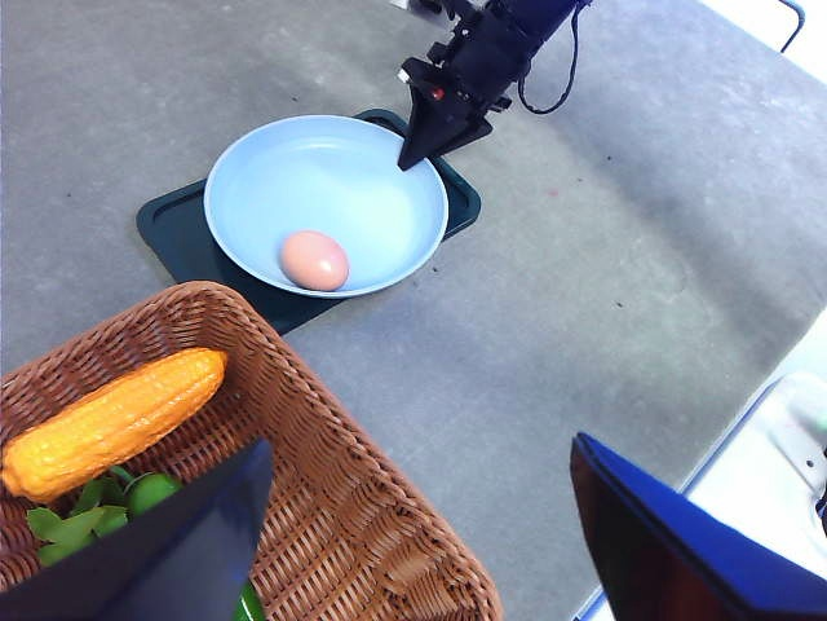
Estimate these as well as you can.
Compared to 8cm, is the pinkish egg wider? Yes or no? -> No.
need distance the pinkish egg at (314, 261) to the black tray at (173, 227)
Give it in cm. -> 13.5
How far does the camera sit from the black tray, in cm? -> 49.1
